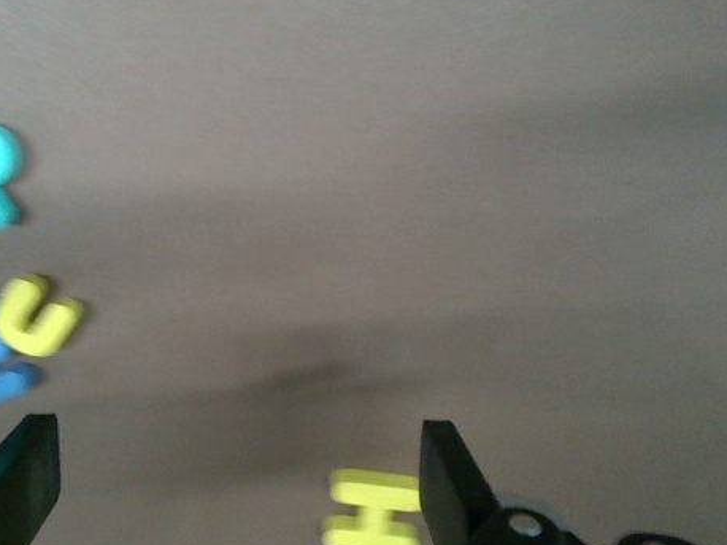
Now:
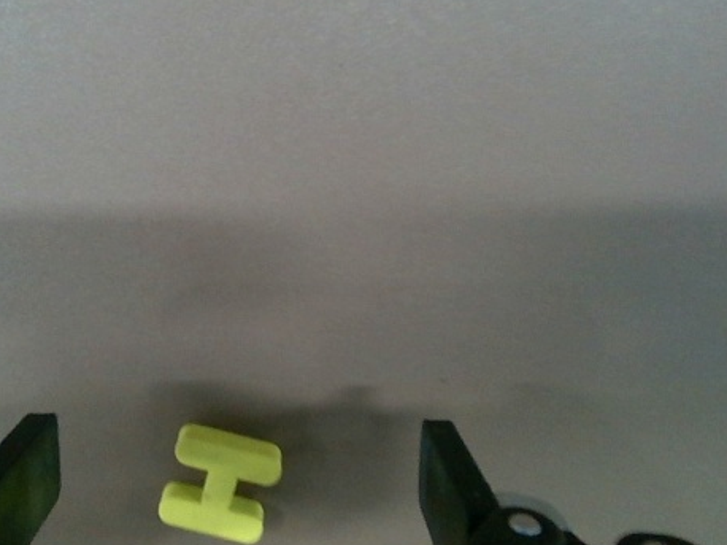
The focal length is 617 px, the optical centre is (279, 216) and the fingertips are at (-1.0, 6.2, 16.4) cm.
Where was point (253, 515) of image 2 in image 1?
[408, 536]
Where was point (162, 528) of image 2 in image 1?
out of view
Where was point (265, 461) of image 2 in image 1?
[410, 493]
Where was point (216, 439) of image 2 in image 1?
[364, 478]
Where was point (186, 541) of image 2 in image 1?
out of view
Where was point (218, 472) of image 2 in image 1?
[371, 505]
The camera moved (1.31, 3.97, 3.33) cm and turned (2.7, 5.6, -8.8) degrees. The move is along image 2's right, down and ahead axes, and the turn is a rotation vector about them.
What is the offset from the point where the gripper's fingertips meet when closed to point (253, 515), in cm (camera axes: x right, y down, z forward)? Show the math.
In image 1: (408, 536)
Lens distortion: small
Without the rotation = (408, 536) rotated by (-2.7, -5.6, 8.8) degrees = (296, 581)
Parallax in y = 581 − 515 = 66 px
Pixels from centre = 581 − 216 = 365 px
Depth = (focal length × move down − pixels from centre × move ahead) / parallax = (617 × 3.97 − 365 × 3.33) / 66 = (2449.49 − 1215.45) / 66 = 1234.04 / 66 = 18.7 cm
Right of the camera = (x − centre x) × depth / focal length = (253 − 279) × 18.7 / 617 = -0.8 cm
Down from the camera = (y − centre y) × depth / focal length = (515 − 216) × 18.7 / 617 = 9.1 cm
From the fingertips = (right, down, depth) − fingertips = (-0.8, 9.1, 18.7) − (-1.0, 6.2, 16.4) = (0.2, 2.9, 2.3) cm
Would closing now pinch that exact spot? no
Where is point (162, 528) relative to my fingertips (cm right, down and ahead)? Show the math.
In image 1: out of view, so can't triangulate
Depth ≈ 18.8 cm
Right of the camera = (x − centre x) × depth / focal length = (162 − 279) × 18.8 / 617 = -3.6 cm
Down from the camera = (y − centre y) × depth / focal length = (528 − 216) × 18.8 / 617 = 9.5 cm
From the fingertips = (right, down, depth) − fingertips = (-3.6, 9.5, 18.8) − (-1.0, 6.2, 16.4) = (-2.6, 3.3, 2.4) cm
Would closing now pinch that exact spot? no
